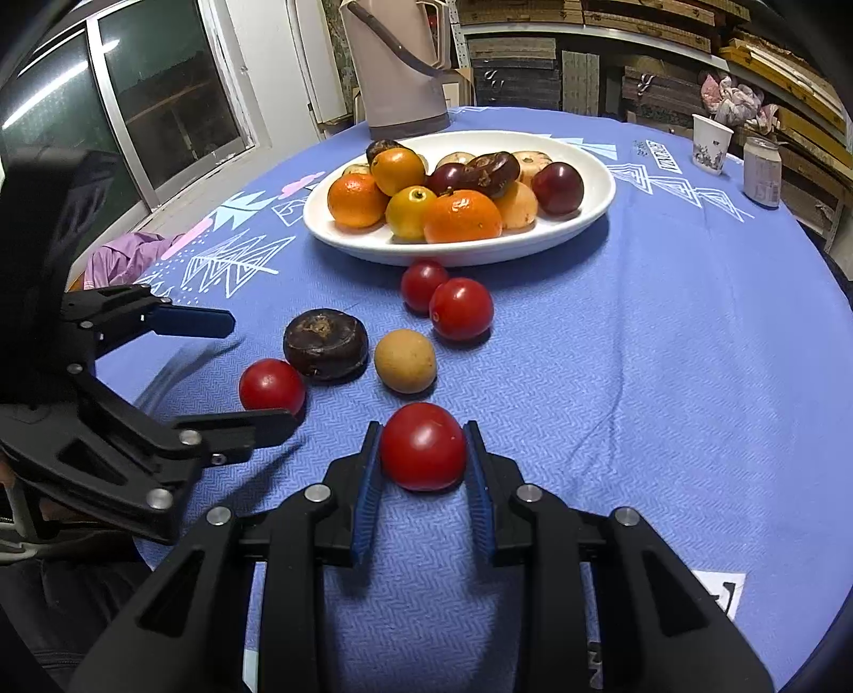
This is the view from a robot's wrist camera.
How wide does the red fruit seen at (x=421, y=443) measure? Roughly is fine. It's about 3 centimeters across.
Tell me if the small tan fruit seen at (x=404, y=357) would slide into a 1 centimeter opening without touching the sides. no
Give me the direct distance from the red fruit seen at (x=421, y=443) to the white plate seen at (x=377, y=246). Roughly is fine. About 11 centimeters apart.
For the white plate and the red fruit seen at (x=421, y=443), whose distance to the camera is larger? That would be the white plate.
